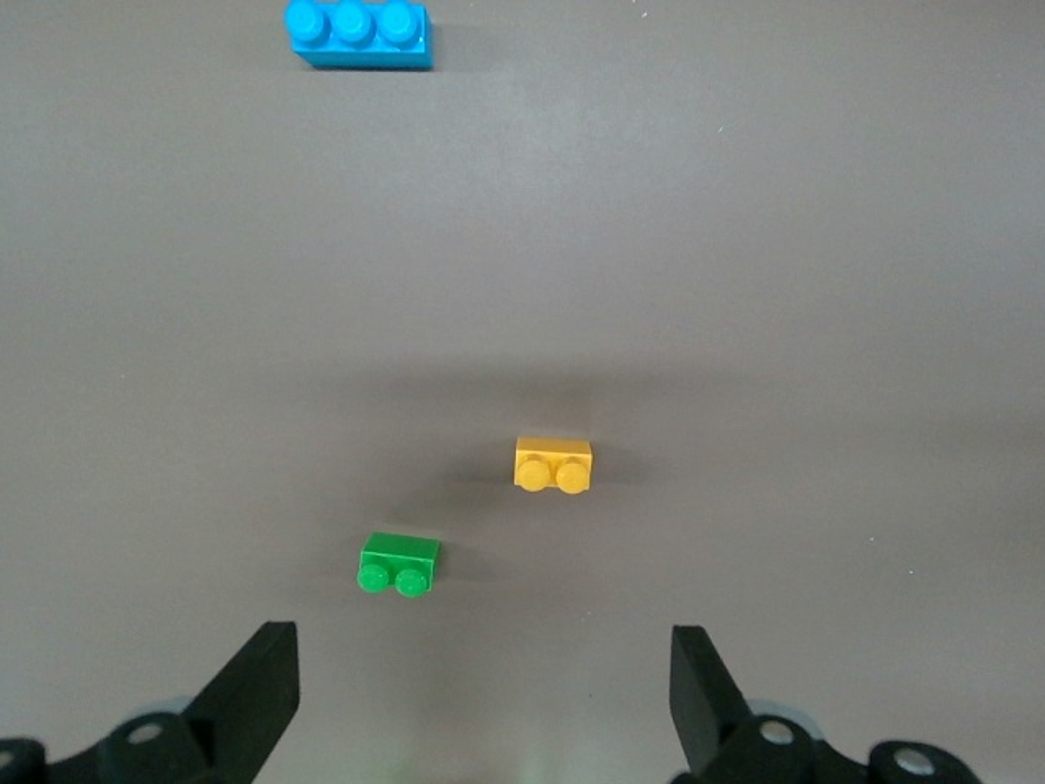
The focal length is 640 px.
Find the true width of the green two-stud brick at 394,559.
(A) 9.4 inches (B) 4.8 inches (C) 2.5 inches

C

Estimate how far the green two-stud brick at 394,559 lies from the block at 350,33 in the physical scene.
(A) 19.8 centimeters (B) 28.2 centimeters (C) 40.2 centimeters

C

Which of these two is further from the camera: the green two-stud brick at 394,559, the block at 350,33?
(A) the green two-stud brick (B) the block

A

